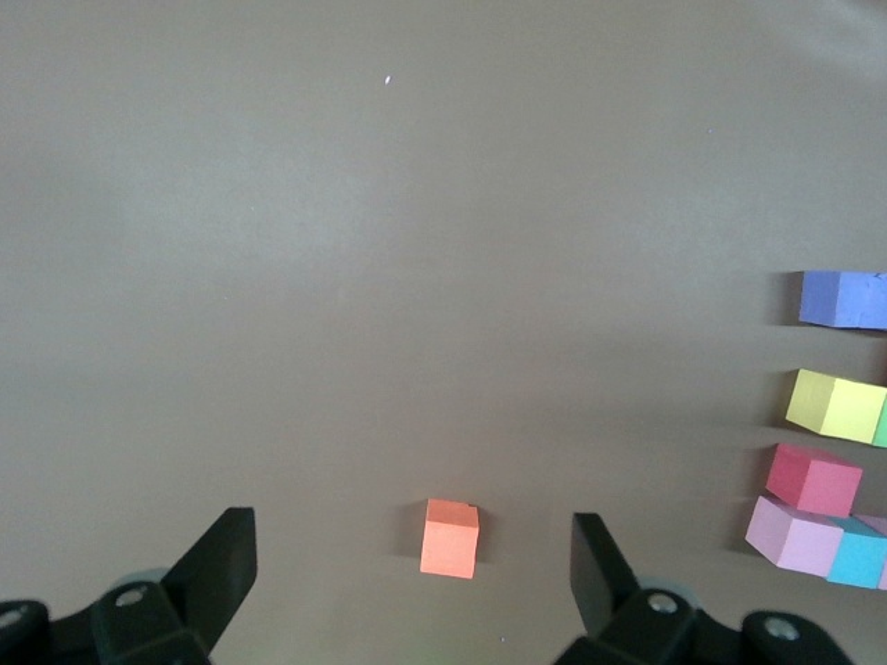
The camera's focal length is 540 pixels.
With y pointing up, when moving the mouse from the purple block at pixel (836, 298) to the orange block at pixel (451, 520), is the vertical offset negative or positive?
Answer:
negative
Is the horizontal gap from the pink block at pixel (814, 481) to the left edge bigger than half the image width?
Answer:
yes
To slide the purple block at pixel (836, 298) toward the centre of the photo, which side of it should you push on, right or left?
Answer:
right
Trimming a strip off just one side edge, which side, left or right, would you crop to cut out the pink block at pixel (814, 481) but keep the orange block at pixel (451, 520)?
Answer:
right
